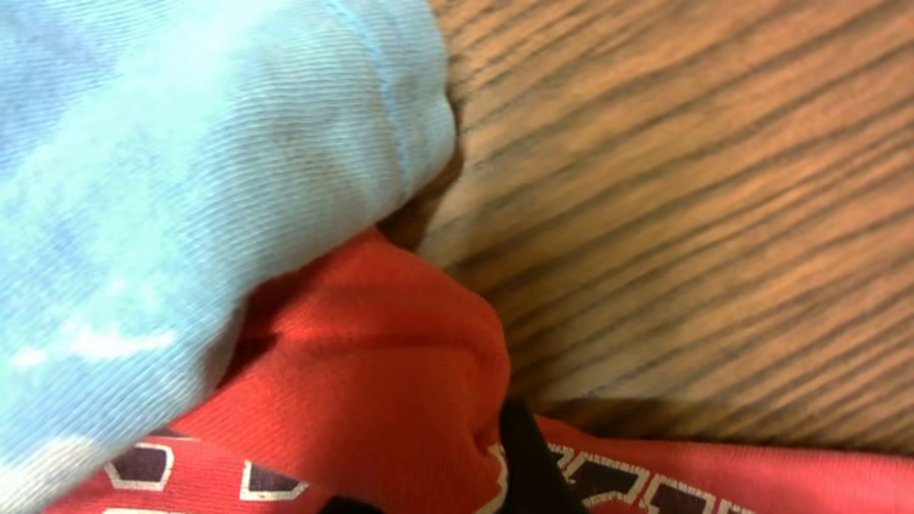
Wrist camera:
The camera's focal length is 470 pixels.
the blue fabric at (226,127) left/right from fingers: 35 millimeters left
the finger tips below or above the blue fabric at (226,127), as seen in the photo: below
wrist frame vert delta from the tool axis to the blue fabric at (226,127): 60 millimeters up
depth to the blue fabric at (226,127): 71 millimeters
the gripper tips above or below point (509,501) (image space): above
